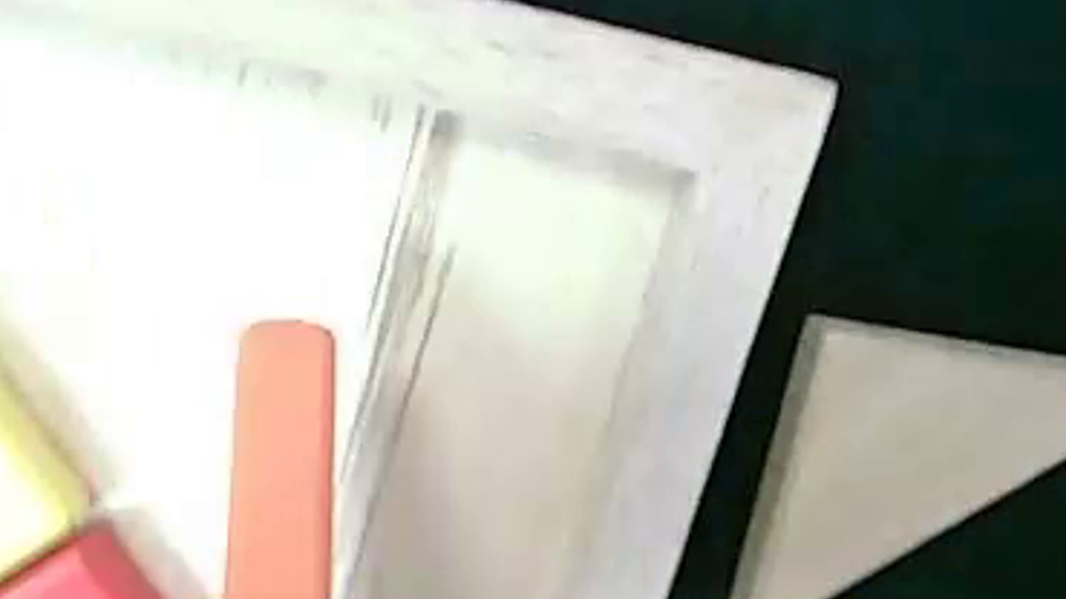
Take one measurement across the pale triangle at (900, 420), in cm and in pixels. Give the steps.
Actual size ~ 2.3 cm
Edge pixels: (841, 320), (958, 519)
Apparent size = sqrt((958 - 841)**2 + (519 - 320)**2) = 231 px
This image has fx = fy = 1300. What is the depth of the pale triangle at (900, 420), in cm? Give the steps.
Depth = focal length * actual size / apparent size = 1300 * 2.3 / 231 = 12.9 cm
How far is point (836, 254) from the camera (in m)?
0.128
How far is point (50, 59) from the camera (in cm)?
12.5
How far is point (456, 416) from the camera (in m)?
0.135
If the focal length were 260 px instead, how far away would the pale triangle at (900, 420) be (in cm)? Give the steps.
Depth = focal length * actual size / apparent size = 260 * 2.3 / 231 = 2.6 cm
